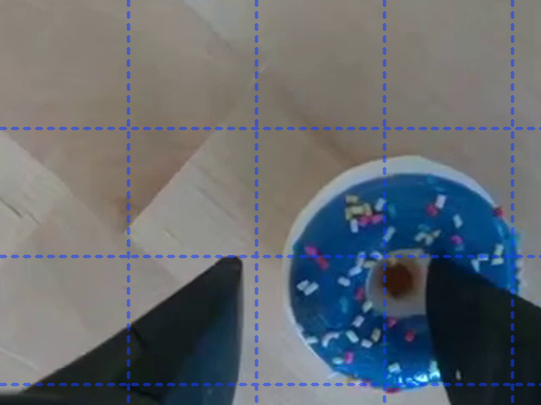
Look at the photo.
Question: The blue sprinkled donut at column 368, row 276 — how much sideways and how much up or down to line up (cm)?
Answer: 0.4 cm right and 0.7 cm up

